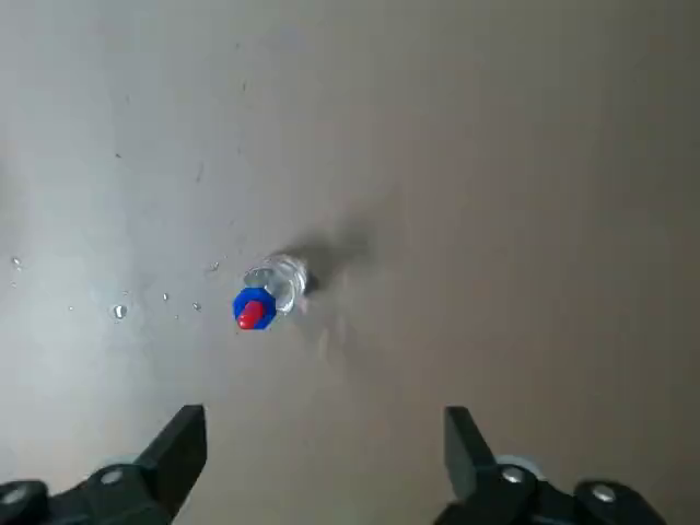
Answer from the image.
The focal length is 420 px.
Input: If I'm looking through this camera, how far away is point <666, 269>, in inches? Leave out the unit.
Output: 16.9
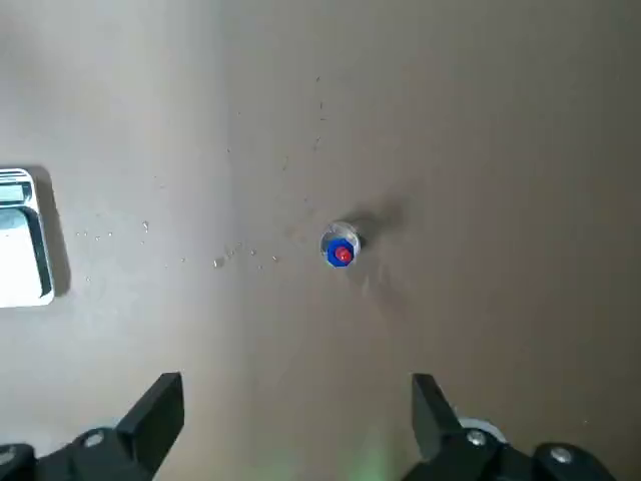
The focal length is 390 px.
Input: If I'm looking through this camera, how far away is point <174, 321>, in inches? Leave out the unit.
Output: 24.1
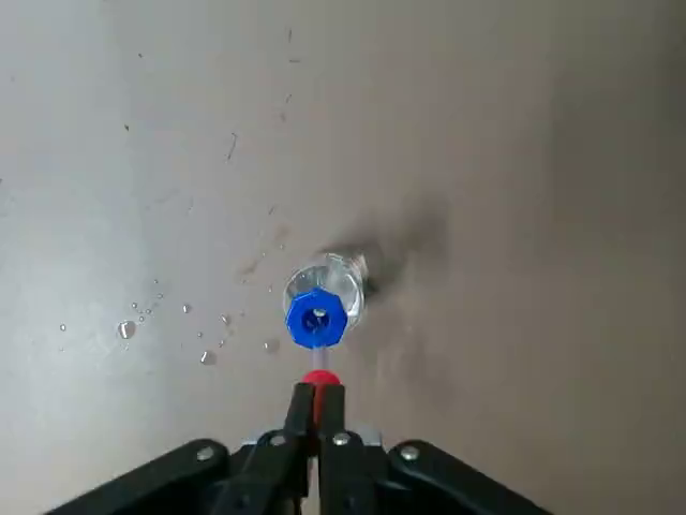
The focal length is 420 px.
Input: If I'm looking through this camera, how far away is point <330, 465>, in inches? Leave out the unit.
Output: 3.8
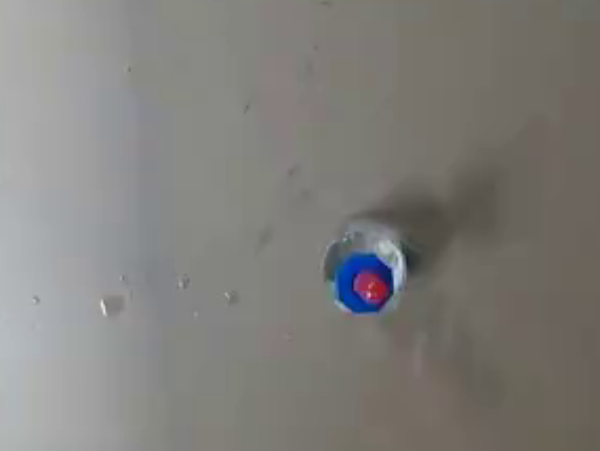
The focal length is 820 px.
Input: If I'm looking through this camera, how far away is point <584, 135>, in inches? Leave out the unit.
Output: 22.2
